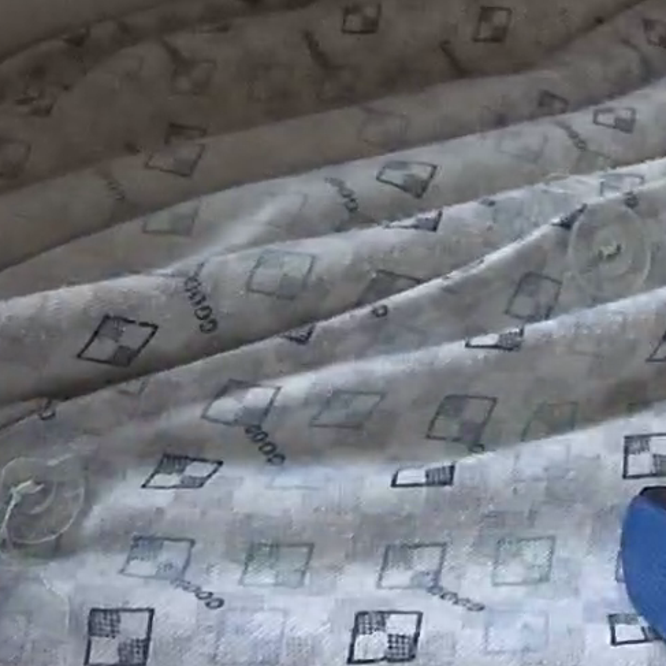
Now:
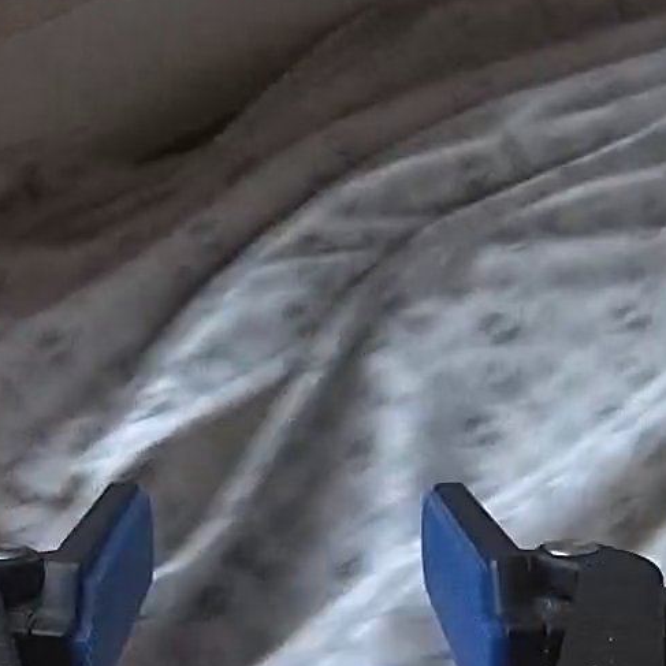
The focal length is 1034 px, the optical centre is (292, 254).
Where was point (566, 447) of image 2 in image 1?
out of view
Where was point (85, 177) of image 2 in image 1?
out of view
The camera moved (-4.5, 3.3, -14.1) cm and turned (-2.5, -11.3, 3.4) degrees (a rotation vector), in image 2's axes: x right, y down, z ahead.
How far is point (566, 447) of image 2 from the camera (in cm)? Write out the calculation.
Match in image 1: out of view, so can't triangulate
Estimated depth ~ 23.6 cm
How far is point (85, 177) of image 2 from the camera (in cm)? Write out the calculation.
Match in image 1: out of view, so can't triangulate
Estimated depth ~ 33.7 cm
